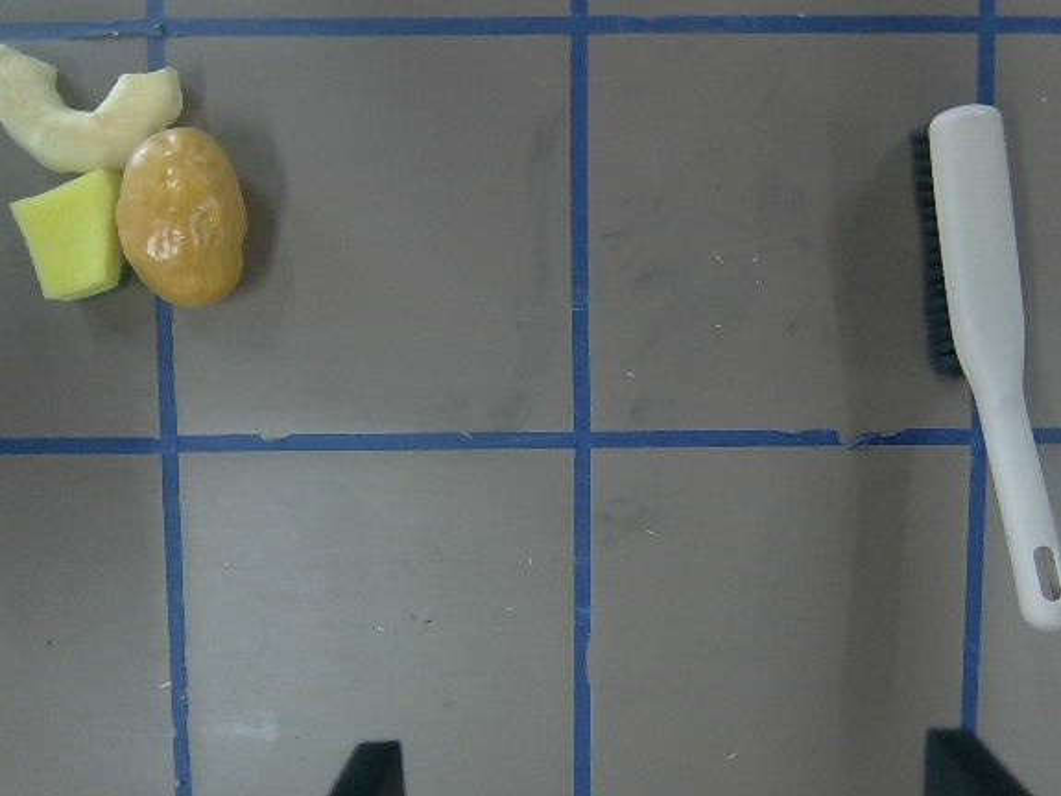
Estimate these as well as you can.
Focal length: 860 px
Which vertical edge of the frame is the closest one to the potato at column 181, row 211, left or right?
A. left B. right
A
In a horizontally flipped, selfie-style version of this photo, is the potato on the left or right?
A. left B. right
B
Gust hitting the yellow sponge block at column 67, row 222 on its outward-facing side: would it move right or left in the photo?
A. left B. right
B
